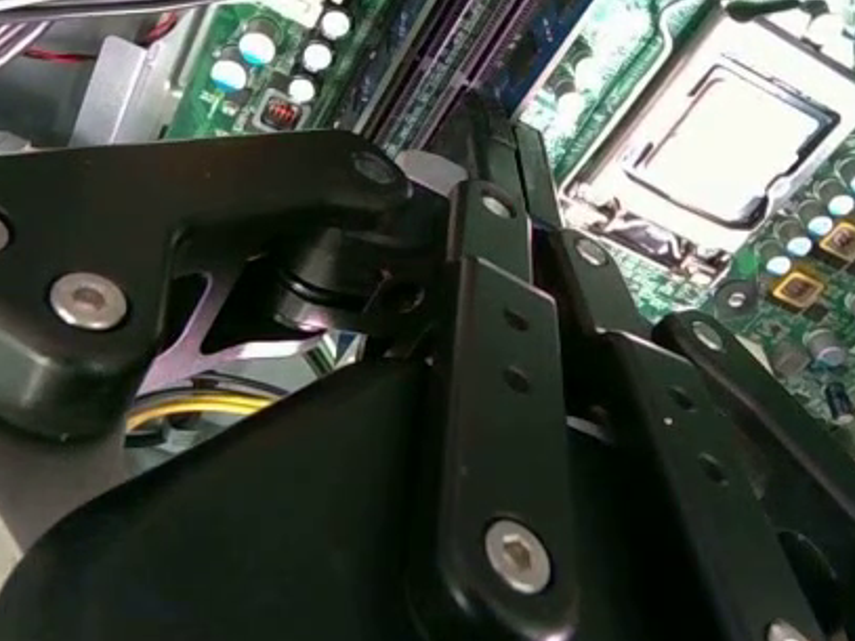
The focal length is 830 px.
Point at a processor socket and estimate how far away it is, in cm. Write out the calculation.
Location: (730, 129)
Edge pixels: (624, 244), (805, 43)
Span in pixels = sqrt((805 - 624)^2 + (244 - 43)^2) = 270 px
Real span ≈ 6.5 cm
Depth = focal length * real span / span in pixels = 830 * 6.5 / 270 = 20.0 cm
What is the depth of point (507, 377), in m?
0.085
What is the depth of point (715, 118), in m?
0.192
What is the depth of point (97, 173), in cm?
8.7
